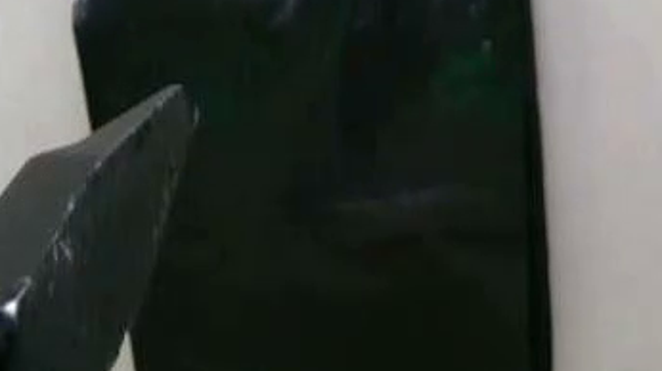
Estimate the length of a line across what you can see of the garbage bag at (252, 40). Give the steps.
Real size ~ 30.6 cm
Edge pixels: (78, 51), (531, 23)
Apparent size = sqrt((531 - 78)**2 + (51 - 23)**2) = 454 px
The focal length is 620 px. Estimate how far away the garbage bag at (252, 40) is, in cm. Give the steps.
Distance = focal length * real size / apparent size = 620 * 30.6 / 454 = 41.8 cm
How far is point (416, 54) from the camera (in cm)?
40.2
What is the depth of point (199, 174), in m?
0.44
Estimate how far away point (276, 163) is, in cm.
43.3
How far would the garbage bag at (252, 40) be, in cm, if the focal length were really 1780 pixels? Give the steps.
Distance = focal length * real size / apparent size = 1780 * 30.6 / 454 = 120.0 cm
